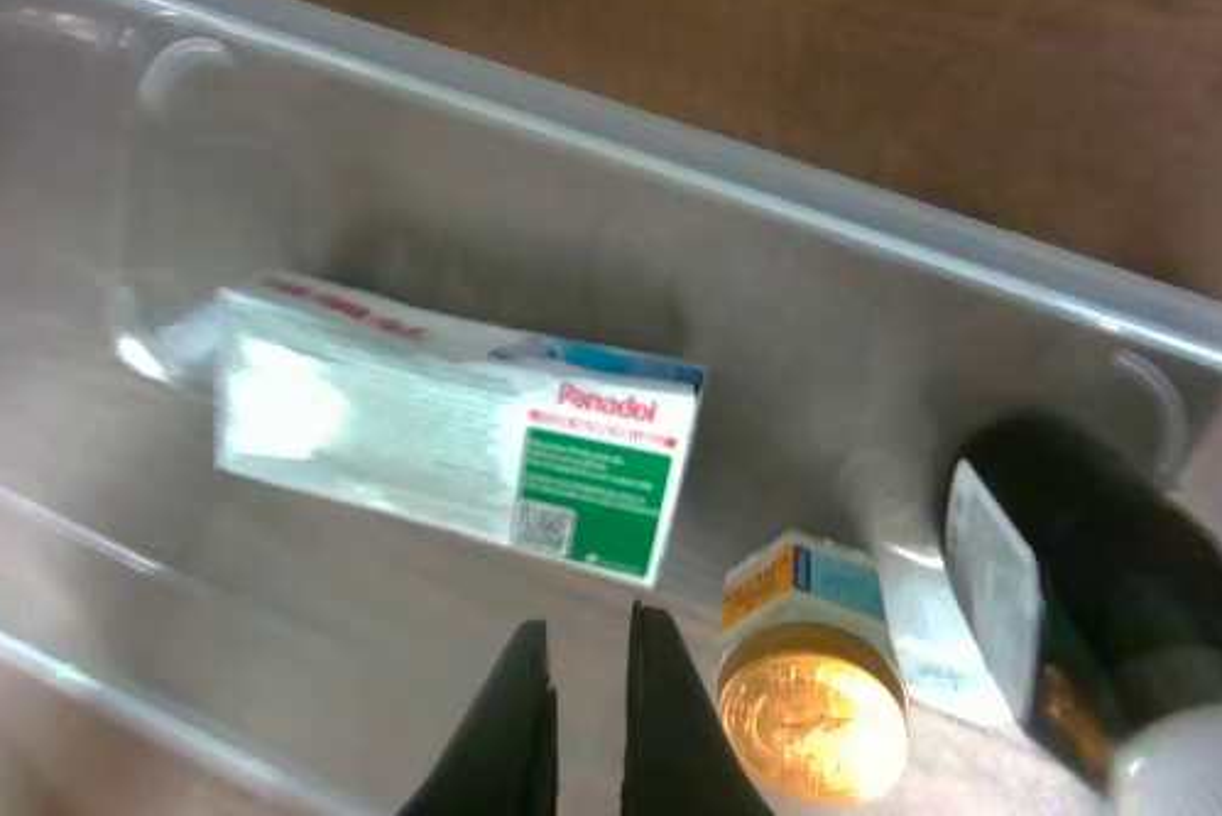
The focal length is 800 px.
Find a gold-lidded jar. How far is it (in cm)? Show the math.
Pixel: (814, 702)
Endpoints: (721, 667), (895, 667)
Apparent size = 895 - 721 = 174 px
Real size ≈ 3.7 cm
Distance from the camera = focal length × real size / apparent size = 800 × 3.7 / 174 = 17.0 cm
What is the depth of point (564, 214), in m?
0.209
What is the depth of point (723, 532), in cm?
22.1
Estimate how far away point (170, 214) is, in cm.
24.0
